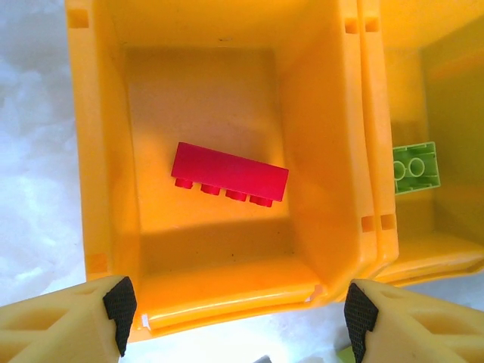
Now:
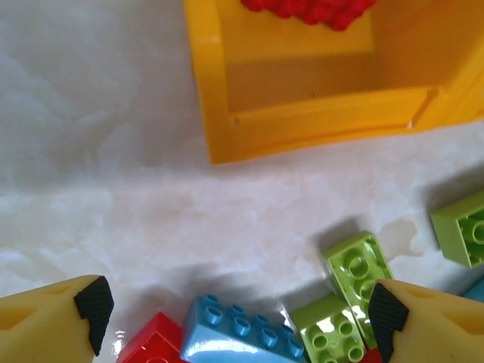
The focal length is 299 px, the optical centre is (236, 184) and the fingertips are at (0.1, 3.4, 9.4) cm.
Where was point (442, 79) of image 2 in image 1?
[327, 277]
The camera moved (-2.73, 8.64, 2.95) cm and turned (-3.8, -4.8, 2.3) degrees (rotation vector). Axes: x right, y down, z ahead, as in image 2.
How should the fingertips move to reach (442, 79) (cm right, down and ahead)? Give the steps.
In image 1: (327, 277)
Lens distortion: small
Corrected for the turn = (327, 277) rotated by (3.8, 4.8, -2.3) degrees = (357, 254)
Parallax in y = 254 − 79 = 175 px
Pixels from centre = 254 − 184 = 70 px
Depth = (focal length × move down − pixels from centre × move ahead) ÷ parallax = (299 × 8.64 − 70 × 2.95) ÷ 175 = (2583.36 − 206.5) ÷ 175 = 2376.86 ÷ 175 = 13.6 cm
Right of the camera = (x − centre x) × depth ÷ focal length = (442 − 236) × 13.6 ÷ 299 = 9.4 cm
Down from the camera = (y − centre y) × depth ÷ focal length = (79 − 184) × 13.6 ÷ 299 = -4.8 cm
From the fingertips = (right, down, depth) − fingertips = (9.4, -4.8, 13.6) − (0.1, 3.4, 9.4) = (9.3, -8.2, 4.2) cm
Would the fingertips close on that exact spot? no
